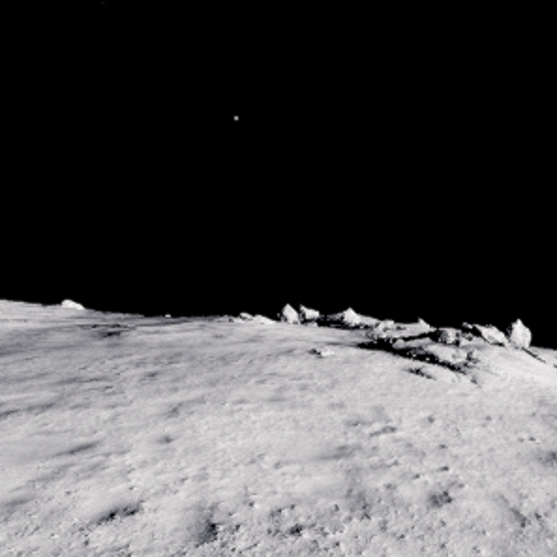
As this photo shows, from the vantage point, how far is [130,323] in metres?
22.8

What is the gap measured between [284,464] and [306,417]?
2.43 m

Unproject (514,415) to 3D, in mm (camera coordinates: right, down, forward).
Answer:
(5476, 3192, 13461)

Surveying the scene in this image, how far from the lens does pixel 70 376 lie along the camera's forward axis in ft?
43.4

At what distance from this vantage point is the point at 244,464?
29.3 ft

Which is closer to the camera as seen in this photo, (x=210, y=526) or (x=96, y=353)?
(x=210, y=526)

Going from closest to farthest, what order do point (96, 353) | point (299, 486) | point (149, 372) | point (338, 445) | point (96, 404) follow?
point (299, 486)
point (338, 445)
point (96, 404)
point (149, 372)
point (96, 353)

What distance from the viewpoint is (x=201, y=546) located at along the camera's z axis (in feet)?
21.6

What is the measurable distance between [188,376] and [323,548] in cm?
751

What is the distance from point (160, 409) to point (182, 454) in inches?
88.0

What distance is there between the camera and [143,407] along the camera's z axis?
11.2 m

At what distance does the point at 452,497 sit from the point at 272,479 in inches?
99.1

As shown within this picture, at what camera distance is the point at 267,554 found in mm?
6466

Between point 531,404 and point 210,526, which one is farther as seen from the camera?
point 531,404

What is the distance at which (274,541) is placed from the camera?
6793 mm

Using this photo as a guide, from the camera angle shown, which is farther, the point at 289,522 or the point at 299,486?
the point at 299,486

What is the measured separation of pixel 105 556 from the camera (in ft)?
20.7

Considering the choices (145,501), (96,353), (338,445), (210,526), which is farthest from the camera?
(96,353)

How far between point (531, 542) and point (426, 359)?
10.3 m

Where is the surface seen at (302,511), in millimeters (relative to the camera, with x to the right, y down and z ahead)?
(356, 2861, 7607)

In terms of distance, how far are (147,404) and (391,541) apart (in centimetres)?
583

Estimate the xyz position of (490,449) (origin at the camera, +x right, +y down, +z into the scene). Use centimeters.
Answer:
(395, 318, 1091)

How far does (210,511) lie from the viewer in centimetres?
740
